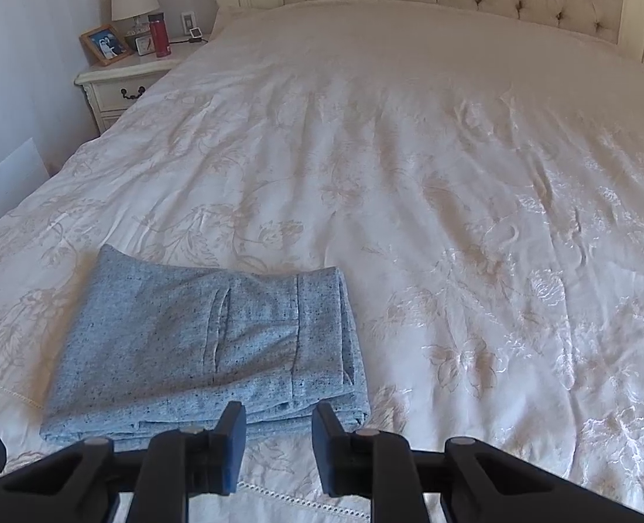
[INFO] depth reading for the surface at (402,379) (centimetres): 40.4
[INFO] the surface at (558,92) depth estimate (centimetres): 96.5
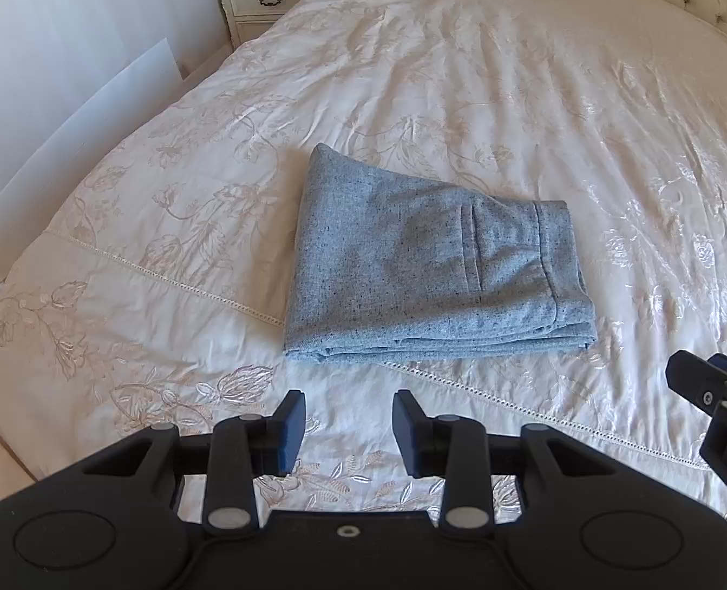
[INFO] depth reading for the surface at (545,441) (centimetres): 8.6
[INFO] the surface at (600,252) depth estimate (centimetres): 42.4
